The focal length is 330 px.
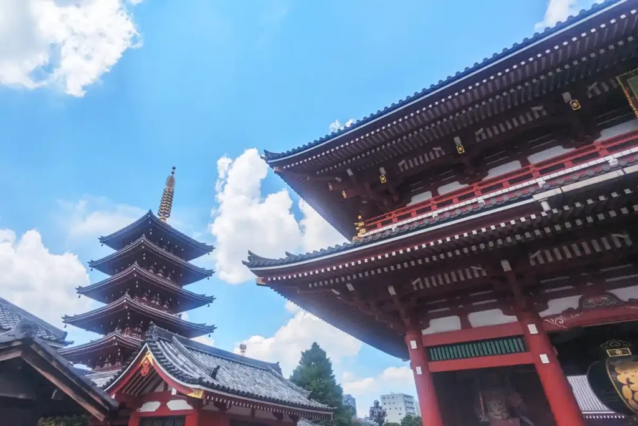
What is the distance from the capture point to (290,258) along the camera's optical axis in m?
8.39

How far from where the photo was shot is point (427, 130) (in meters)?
9.02

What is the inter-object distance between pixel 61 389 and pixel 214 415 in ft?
25.3

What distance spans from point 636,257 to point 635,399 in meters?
2.56

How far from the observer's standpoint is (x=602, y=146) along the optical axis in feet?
23.6

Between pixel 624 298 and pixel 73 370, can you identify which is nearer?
pixel 73 370

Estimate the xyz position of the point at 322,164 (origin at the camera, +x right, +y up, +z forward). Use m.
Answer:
(0.11, 1.49, 10.39)

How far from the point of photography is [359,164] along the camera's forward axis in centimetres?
1006

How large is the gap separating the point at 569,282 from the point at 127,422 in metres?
13.8

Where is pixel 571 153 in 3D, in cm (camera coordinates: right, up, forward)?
(587, 139, 778)

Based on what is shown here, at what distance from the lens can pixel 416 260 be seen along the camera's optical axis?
7270mm

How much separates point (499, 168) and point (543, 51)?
2.90 metres

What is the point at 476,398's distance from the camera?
27.9 ft

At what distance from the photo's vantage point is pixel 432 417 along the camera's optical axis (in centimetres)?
721

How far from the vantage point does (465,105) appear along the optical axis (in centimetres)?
850

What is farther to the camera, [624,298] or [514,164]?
[514,164]

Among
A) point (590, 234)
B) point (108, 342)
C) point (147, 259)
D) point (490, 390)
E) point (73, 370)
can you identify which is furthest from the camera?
point (147, 259)

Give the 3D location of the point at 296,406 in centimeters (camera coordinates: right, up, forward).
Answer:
(-87, -760, 1311)

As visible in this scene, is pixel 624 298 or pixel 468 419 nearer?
pixel 624 298

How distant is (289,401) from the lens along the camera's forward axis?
12.7m

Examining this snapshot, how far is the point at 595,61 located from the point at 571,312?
5.44m

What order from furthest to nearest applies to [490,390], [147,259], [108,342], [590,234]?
[147,259]
[108,342]
[490,390]
[590,234]

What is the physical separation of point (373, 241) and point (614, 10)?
6.44 metres
